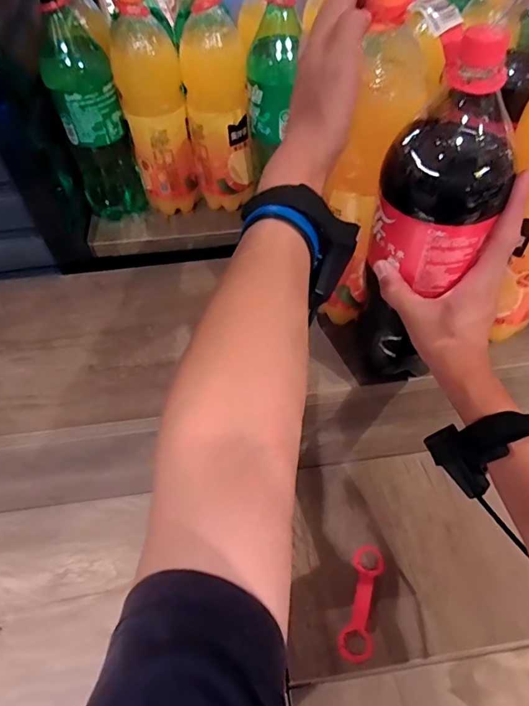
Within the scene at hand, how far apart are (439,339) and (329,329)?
0.20 m

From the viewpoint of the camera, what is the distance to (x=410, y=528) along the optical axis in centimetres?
61.2

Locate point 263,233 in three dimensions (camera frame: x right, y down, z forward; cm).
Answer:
(0.0, -8.2, 32.4)

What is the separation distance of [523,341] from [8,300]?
0.69 meters

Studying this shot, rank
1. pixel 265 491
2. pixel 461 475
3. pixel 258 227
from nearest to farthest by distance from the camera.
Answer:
pixel 265 491
pixel 258 227
pixel 461 475

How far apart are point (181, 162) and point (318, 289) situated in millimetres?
432

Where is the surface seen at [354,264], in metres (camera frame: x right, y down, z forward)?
(0.099, -0.095, 0.503)

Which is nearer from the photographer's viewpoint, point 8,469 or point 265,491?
point 265,491

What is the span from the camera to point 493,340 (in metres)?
0.56

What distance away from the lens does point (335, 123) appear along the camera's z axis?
364 mm

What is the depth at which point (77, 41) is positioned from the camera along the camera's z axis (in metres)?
0.60

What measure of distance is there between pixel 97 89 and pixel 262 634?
0.67 meters

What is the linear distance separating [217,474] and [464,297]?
28.3cm

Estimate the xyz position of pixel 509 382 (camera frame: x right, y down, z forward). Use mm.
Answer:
(309, 38, 563)

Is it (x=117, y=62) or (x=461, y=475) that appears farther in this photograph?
(x=117, y=62)

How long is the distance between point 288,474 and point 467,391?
23.3 cm

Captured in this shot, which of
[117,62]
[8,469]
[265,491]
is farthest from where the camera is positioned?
[117,62]

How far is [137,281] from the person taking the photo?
650 mm

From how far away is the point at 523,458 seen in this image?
362 mm

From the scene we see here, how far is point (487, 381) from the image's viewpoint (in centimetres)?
39.6

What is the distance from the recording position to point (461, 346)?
39.5 cm

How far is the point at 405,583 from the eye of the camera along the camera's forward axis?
1.860ft

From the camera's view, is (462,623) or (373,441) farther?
(373,441)
